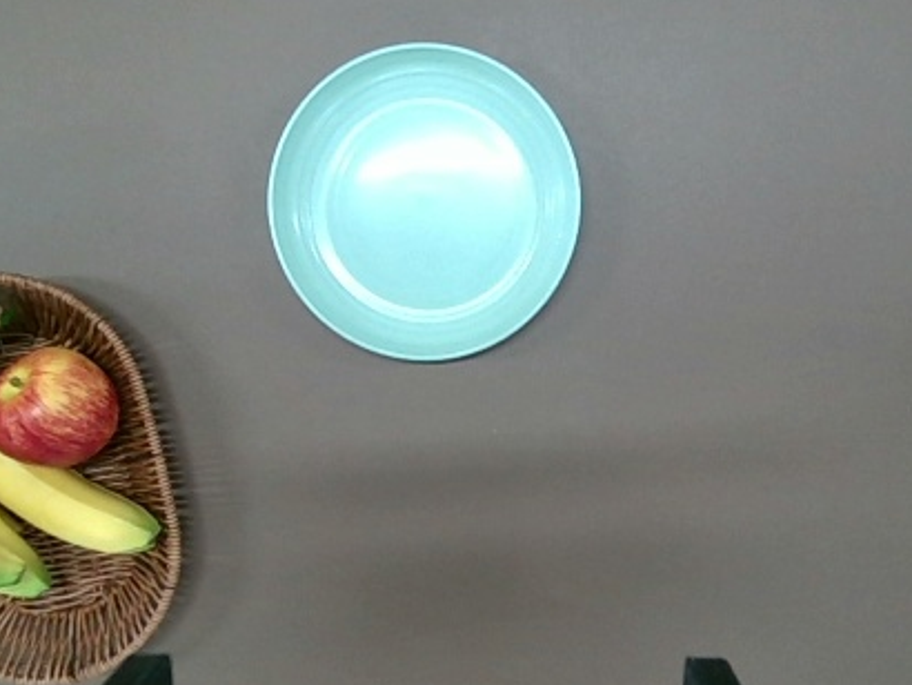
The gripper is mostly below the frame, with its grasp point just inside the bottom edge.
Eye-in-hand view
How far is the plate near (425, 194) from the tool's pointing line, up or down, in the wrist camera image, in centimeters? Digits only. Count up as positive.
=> 12.8
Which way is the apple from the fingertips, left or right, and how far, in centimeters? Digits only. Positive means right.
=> -25.0
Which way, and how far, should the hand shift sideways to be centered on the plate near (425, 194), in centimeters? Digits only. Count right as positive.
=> -2.9
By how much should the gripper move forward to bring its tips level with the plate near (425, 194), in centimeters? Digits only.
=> 41.1
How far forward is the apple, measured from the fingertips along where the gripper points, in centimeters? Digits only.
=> 34.8
